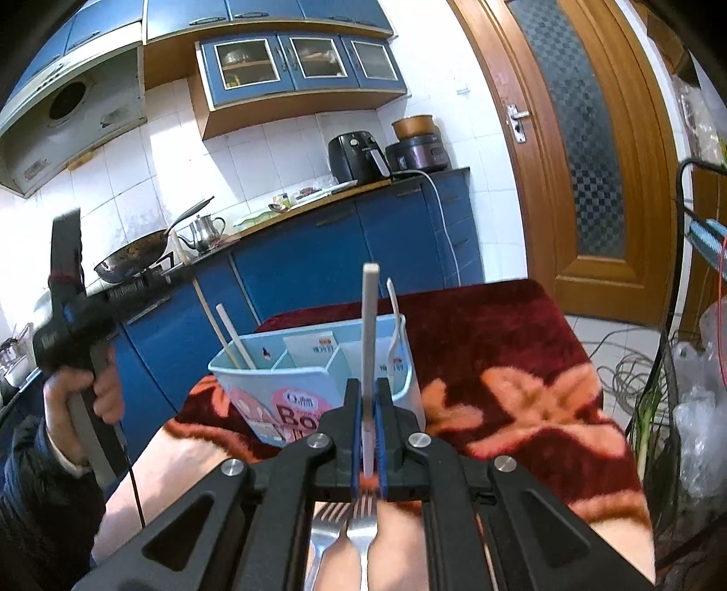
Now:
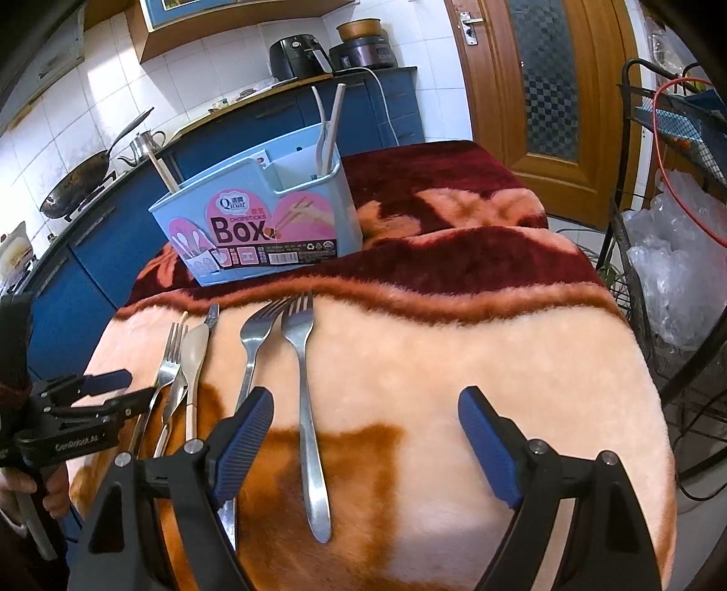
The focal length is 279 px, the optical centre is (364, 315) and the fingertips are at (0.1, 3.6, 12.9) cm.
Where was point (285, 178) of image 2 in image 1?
[353, 362]
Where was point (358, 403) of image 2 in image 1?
out of view
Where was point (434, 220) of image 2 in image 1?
[497, 411]
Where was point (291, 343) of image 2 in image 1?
[354, 544]
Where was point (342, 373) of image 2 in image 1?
[400, 577]
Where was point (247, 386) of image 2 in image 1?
[313, 575]
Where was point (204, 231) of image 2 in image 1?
[269, 411]
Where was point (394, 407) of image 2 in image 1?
out of view
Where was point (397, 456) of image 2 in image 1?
out of view
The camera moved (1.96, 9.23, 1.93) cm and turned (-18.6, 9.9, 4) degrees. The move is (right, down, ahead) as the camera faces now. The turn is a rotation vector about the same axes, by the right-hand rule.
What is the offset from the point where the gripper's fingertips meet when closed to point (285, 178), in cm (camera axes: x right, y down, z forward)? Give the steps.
Same point in image 1: (353, 362)
Lens distortion: too large to triangulate
Depth ≈ 23.3 cm
Right of the camera ≈ -7.5 cm
Down from the camera ≈ -12.9 cm
Offset = (right, down, depth) − fingertips = (-7.5, -12.9, 23.3) − (0.1, 3.6, 12.9) = (-7.6, -16.5, 10.4) cm
Would the fingertips close on that exact spot? no
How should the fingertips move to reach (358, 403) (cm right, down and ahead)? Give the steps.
Same point in image 1: out of view, so can't triangulate
Depth ≈ 13.8 cm
Right of the camera = (x − centre x) × depth / focal length = (358 − 364) × 13.8 / 279 = -0.3 cm
Down from the camera = (y − centre y) × depth / focal length = (403 − 315) × 13.8 / 279 = 4.4 cm
Offset = (right, down, depth) − fingertips = (-0.3, 4.4, 13.8) − (0.1, 3.6, 12.9) = (-0.4, 0.8, 0.9) cm
Would the fingertips close on that exact spot? maybe
